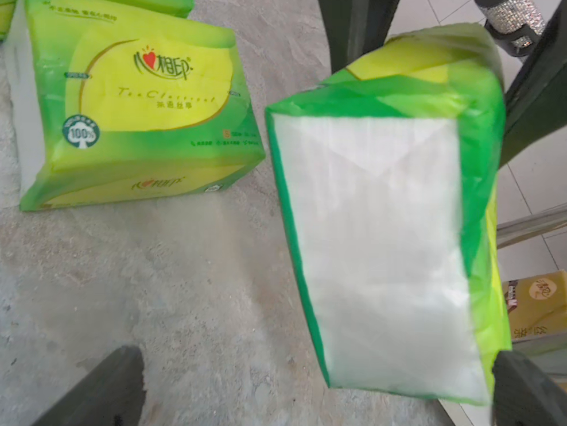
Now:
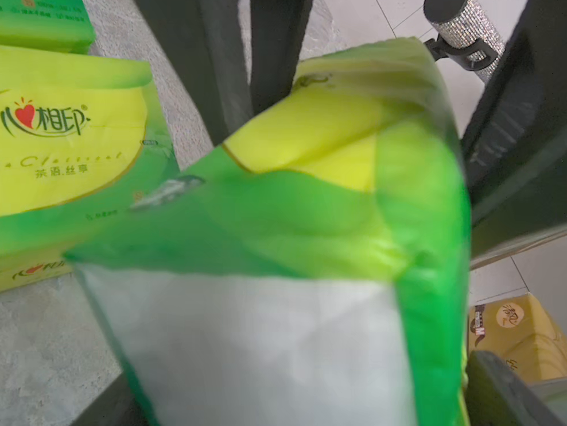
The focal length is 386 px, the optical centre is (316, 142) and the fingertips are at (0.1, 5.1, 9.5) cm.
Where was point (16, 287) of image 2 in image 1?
[128, 200]
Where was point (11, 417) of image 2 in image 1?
[125, 296]
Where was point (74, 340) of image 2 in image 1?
[168, 249]
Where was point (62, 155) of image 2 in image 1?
[174, 93]
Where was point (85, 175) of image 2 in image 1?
[190, 110]
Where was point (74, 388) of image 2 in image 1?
[168, 286]
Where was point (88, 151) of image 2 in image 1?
[191, 93]
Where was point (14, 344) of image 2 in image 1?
[126, 244]
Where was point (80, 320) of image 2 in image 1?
[172, 235]
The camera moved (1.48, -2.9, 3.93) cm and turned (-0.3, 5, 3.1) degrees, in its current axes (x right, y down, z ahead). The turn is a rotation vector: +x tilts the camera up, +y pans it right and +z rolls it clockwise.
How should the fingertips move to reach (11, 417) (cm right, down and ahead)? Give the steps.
In image 1: (125, 296)
Lens distortion: small
Without the rotation = (125, 296) rotated by (0.3, -5, -3.1) degrees = (91, 312)
Disparity in y = 312 − 417 = -105 px
Pixels from centre = 312 − 142 = 170 px
Depth = (focal length × move down − pixels from centre × move ahead) ÷ disparity = (386 × (-2.9) − 170 × 3.93) ÷ (-105) = (-1119.4 − 668.1) ÷ (-105) = -1787.5 ÷ (-105) = 17.0 cm
Right of the camera ≈ -13.5 cm
Down from the camera ≈ 11.3 cm
Offset = (right, down, depth) − fingertips = (-13.5, 11.3, 17.0) − (0.1, 5.1, 9.5) = (-13.6, 6.2, 7.5) cm
Between the fingers? no
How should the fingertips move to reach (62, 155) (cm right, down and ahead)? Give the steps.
In image 1: (174, 93)
Lens distortion: small
Without the rotation = (174, 93) rotated by (0.3, -5, -3.1) degrees = (132, 98)
Disparity in x = 132 − 62 = 70 px
Pixels from centre = 132 − 316 = -184 px
Depth = (focal length × move right − pixels from centre × move ahead) ÷ disparity = (386 × 1.48 − (-184) × 3.93) ÷ 70 = (571.28 − (-723.12)) ÷ 70 = 1294.4 ÷ 70 = 18.5 cm
Right of the camera = (x − centre x) × depth ÷ focal length = (62 − 316) × 18.5 ÷ 386 = -12.2 cm
Down from the camera = (y − centre y) × depth ÷ focal length = (155 − 142) × 18.5 ÷ 386 = 0.6 cm
Offset = (right, down, depth) − fingertips = (-12.2, 0.6, 18.5) − (0.1, 5.1, 9.5) = (-12.3, -4.5, 9.0) cm
Between the fingers? no
